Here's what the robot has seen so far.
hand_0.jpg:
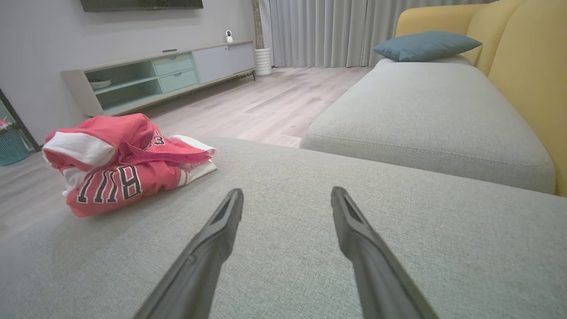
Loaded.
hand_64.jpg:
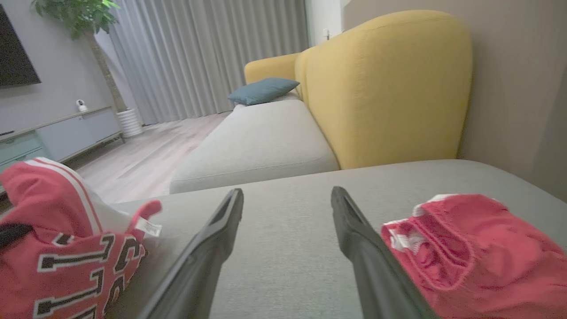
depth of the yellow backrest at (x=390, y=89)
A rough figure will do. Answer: roughly 0.50 metres
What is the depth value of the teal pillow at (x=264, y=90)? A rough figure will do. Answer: roughly 1.68 metres
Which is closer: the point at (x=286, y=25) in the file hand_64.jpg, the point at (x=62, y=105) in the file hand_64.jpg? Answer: the point at (x=62, y=105) in the file hand_64.jpg
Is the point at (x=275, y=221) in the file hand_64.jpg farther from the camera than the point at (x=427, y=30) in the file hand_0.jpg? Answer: nope
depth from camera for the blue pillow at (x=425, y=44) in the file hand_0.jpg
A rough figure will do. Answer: roughly 1.26 metres
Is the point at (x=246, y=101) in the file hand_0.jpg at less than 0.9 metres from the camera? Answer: nope
